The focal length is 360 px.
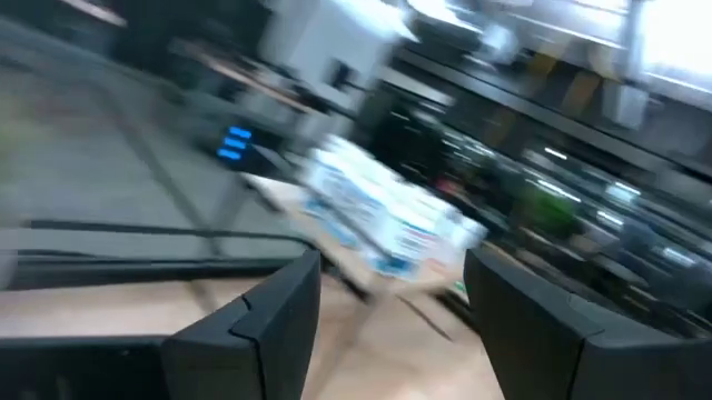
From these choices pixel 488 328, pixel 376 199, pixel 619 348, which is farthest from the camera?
pixel 376 199

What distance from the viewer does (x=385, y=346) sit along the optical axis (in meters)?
0.553

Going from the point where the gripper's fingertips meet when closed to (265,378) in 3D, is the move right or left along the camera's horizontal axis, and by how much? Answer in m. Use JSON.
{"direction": "left", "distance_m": 0.027}

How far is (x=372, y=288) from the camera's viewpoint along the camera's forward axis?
332 mm

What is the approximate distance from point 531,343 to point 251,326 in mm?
55

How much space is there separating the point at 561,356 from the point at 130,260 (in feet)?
1.432

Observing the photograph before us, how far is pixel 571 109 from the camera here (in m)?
2.138

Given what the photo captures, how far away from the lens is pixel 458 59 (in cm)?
219.7

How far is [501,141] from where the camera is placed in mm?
2215

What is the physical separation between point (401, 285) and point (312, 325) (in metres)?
0.297

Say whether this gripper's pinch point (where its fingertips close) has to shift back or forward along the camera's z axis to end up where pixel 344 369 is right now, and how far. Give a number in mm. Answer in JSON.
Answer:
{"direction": "forward", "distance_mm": 340}

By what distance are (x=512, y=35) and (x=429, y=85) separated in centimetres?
56.1

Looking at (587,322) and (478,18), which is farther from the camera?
(478,18)

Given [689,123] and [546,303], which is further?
[689,123]

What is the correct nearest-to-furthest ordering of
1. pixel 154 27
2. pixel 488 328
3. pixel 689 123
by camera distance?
pixel 488 328
pixel 154 27
pixel 689 123

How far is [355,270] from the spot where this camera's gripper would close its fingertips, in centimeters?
23.4

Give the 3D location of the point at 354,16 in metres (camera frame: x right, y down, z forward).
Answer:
(-0.025, -0.913, 1.739)

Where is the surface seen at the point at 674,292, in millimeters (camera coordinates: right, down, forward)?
(1662, 468, 1879)

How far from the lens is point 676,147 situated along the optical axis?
6.687 ft

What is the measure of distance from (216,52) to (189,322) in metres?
1.601

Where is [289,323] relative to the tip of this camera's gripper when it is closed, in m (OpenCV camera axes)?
(-0.024, 0.006, -0.035)

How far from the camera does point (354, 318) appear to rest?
0.578 m

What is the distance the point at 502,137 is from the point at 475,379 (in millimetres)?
1878

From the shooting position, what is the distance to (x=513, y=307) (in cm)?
7.9

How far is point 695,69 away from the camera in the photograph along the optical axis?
1885mm

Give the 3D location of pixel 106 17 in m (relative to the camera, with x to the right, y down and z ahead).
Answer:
(-1.094, -0.809, 1.539)

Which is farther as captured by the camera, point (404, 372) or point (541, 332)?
point (404, 372)
